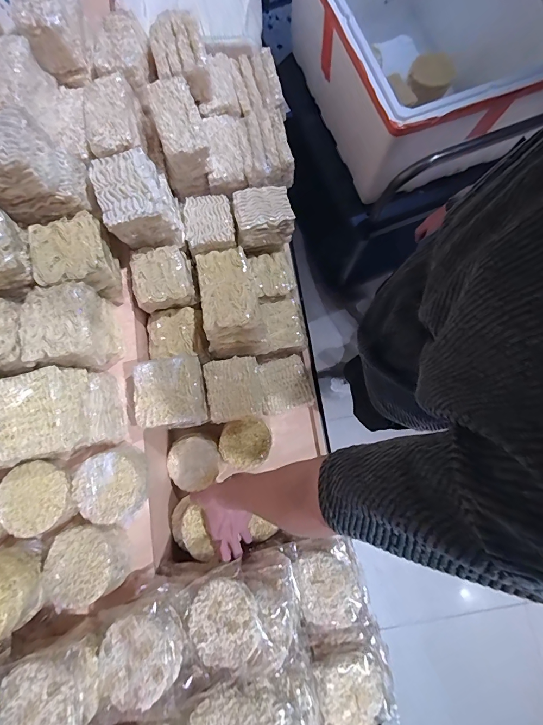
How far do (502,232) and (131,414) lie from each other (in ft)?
2.173

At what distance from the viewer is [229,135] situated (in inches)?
31.12

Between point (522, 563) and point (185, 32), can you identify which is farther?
point (185, 32)

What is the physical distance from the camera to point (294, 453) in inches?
35.96

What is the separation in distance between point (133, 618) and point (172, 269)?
58.7 cm

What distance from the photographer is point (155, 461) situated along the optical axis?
0.822 metres

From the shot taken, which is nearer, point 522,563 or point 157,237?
point 522,563

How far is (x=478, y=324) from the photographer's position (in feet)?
0.852

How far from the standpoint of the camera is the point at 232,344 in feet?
2.465

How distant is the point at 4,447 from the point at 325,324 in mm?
1279

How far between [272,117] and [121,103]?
330 millimetres

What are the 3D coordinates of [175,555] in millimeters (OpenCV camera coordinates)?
(-195, 379, 767)

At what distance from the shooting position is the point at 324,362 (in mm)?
1606

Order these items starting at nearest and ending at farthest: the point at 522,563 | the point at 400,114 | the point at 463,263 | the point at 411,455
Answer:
the point at 522,563
the point at 411,455
the point at 463,263
the point at 400,114

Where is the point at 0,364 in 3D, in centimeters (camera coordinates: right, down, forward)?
(-43.7, -0.1, 58.4)

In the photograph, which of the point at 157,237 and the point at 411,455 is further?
the point at 157,237

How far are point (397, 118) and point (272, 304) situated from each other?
0.464 meters

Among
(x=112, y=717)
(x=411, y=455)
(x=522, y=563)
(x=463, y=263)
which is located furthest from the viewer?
(x=112, y=717)

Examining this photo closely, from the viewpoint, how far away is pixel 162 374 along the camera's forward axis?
67.2 centimetres

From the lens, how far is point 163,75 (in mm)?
693

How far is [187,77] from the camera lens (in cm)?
72.0

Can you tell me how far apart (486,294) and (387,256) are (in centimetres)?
114.3

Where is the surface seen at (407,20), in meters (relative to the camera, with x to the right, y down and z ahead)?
(0.424, -1.076, 1.041)
